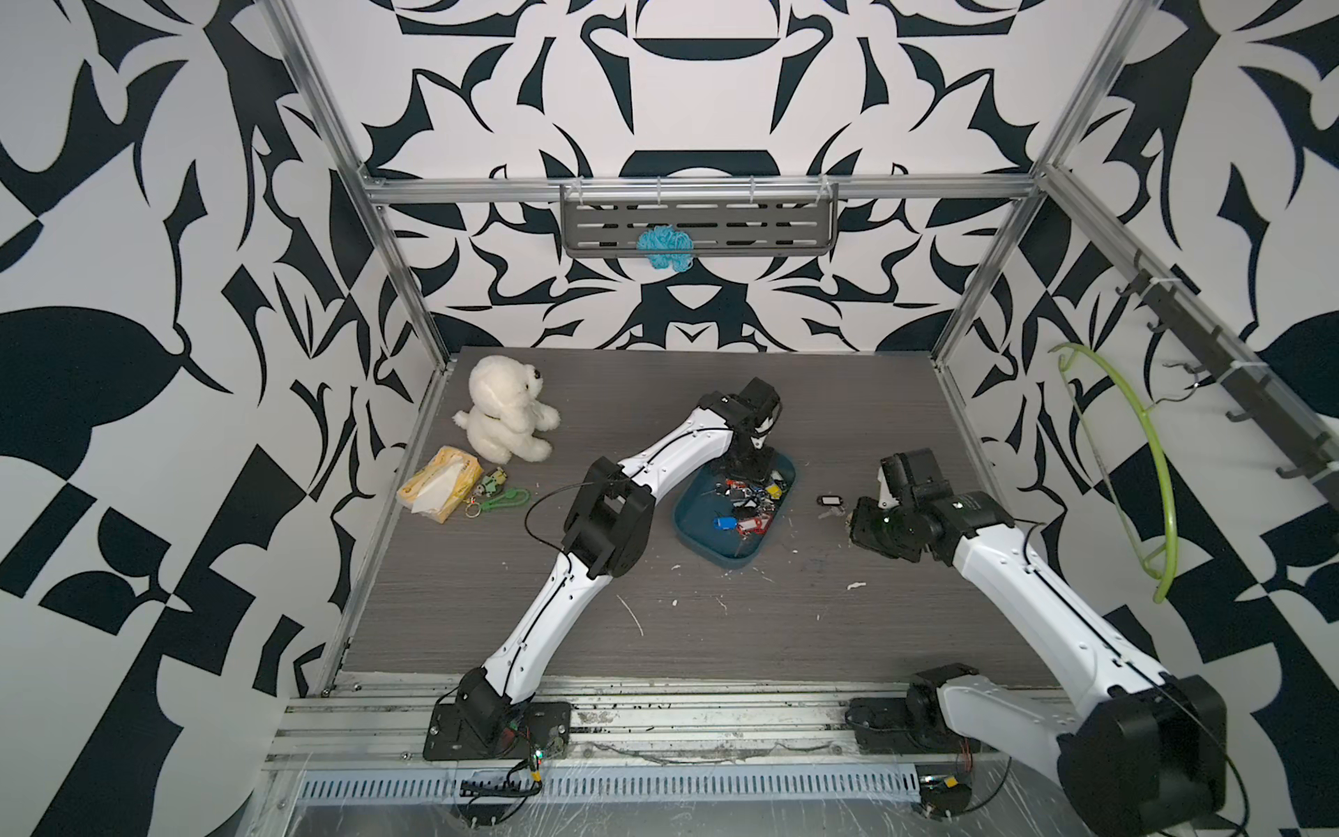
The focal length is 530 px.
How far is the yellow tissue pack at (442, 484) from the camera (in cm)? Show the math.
Endpoints: (414, 513), (471, 455)
Real size ≈ 13.9 cm
Size in pixels = √((471 − 414)² + (513 − 455)²) = 81 px
Depth = focal length × real size / size in pixels = 530 × 13.9 / 81 = 91.0 cm
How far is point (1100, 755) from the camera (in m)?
0.411
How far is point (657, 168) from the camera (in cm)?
93.4
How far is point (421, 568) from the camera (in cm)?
91.6
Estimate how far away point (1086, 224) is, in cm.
81.2
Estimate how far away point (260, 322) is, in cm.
71.5
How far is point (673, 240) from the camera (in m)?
0.923
